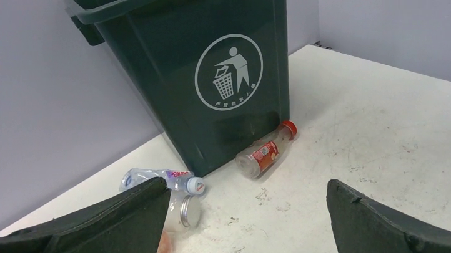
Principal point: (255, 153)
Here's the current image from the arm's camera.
To reach the silver lid, what x, y, z offset in m should be added to the fingertip position? Axes are the camera's: x right, y down, z forward.
Answer: (-0.101, 0.081, 0.301)
camera frame (x right, y down, z forward): where is the small red-capped bottle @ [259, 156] relative to the fingertip point, in m?
Answer: (0.013, -0.011, 0.346)
